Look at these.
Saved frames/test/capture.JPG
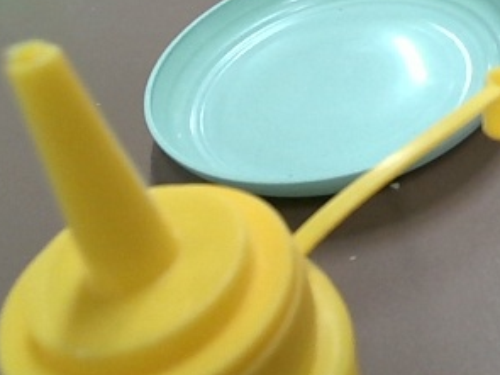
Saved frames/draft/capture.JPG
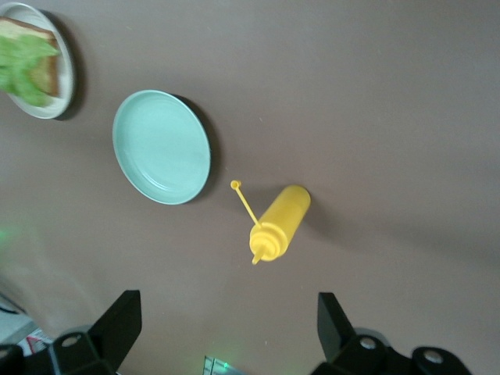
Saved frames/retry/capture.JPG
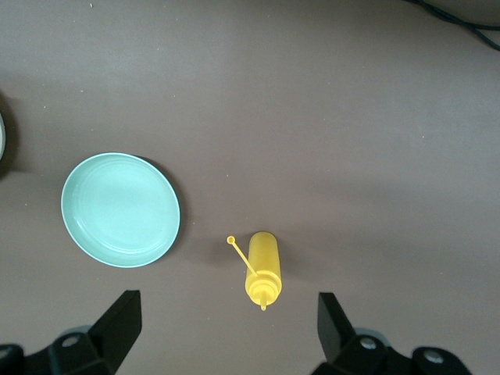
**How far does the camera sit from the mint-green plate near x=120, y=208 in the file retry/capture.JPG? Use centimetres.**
The distance between the lens and the mint-green plate near x=120, y=208 in the file retry/capture.JPG is 51.4 cm.

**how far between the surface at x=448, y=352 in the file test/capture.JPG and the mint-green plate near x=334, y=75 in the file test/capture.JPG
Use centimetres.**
The mint-green plate near x=334, y=75 in the file test/capture.JPG lies at a distance from the surface at x=448, y=352 in the file test/capture.JPG of about 17.4 cm.

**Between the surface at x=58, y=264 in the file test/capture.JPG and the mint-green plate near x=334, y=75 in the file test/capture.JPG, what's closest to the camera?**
Between the surface at x=58, y=264 in the file test/capture.JPG and the mint-green plate near x=334, y=75 in the file test/capture.JPG, the one that comes first in depth is the surface at x=58, y=264 in the file test/capture.JPG.

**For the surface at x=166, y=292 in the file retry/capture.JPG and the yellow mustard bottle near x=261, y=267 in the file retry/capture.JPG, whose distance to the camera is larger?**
Ranking the surface at x=166, y=292 in the file retry/capture.JPG and the yellow mustard bottle near x=261, y=267 in the file retry/capture.JPG by depth, the farther comes out as the surface at x=166, y=292 in the file retry/capture.JPG.

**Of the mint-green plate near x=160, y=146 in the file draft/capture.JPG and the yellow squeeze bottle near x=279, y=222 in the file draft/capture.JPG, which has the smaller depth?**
Looking at the mint-green plate near x=160, y=146 in the file draft/capture.JPG and the yellow squeeze bottle near x=279, y=222 in the file draft/capture.JPG, the camera sits closer to the yellow squeeze bottle.

